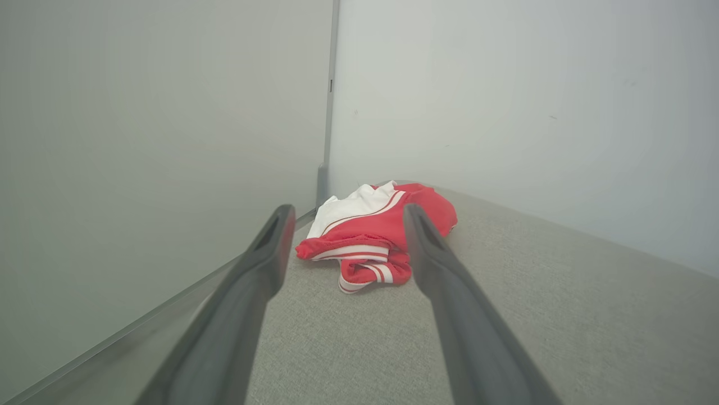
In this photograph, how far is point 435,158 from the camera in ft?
2.55

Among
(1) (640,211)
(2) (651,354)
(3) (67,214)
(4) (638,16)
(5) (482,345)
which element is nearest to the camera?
(5) (482,345)

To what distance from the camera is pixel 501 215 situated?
47.3cm

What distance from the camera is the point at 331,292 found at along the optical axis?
0.30 m

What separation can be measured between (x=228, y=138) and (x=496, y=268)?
58.4 cm

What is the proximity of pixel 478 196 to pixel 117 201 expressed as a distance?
791 mm

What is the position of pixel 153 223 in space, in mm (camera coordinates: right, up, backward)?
(-400, -60, -531)

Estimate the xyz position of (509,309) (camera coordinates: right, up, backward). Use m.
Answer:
(0.159, -0.122, -0.283)

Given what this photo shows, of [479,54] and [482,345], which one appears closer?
[482,345]

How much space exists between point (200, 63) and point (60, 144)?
26.2 centimetres

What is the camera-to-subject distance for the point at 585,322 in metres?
0.27

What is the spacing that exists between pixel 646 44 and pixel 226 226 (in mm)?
967

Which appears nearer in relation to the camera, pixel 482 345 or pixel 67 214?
pixel 482 345

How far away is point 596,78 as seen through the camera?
0.53m

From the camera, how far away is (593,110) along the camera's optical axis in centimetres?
55.1

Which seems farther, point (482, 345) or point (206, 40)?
point (206, 40)

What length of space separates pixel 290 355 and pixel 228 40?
58.3 cm

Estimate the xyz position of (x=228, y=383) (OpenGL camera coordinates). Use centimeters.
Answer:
(-2.7, -4.0, -5.6)

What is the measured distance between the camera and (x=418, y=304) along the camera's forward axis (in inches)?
11.37

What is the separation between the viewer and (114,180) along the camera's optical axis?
45.1cm

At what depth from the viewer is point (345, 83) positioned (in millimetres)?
856

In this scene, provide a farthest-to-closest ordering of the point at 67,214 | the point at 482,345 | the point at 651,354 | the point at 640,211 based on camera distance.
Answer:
the point at 640,211 → the point at 67,214 → the point at 651,354 → the point at 482,345

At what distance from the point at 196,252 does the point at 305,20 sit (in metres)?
0.63
